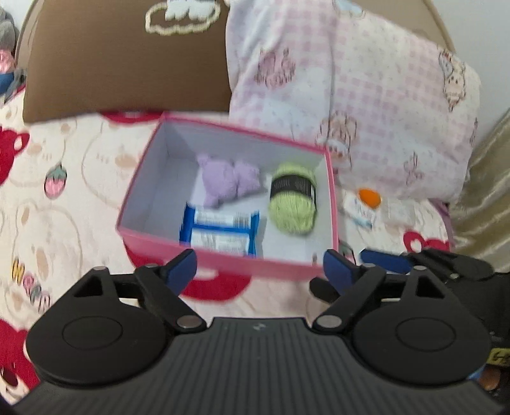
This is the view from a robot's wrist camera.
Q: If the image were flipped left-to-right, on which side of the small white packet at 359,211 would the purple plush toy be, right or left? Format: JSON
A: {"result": "right"}
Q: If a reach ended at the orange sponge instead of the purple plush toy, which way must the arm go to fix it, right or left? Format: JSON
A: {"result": "left"}
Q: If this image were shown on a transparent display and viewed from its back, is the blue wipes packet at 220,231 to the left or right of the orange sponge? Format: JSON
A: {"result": "right"}
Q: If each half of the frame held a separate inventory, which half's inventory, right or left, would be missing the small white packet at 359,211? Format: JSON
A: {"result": "left"}
